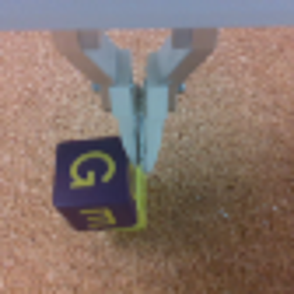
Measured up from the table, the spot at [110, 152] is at 6.9 cm.
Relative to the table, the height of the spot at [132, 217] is 4.6 cm.
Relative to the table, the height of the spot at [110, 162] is 6.9 cm.
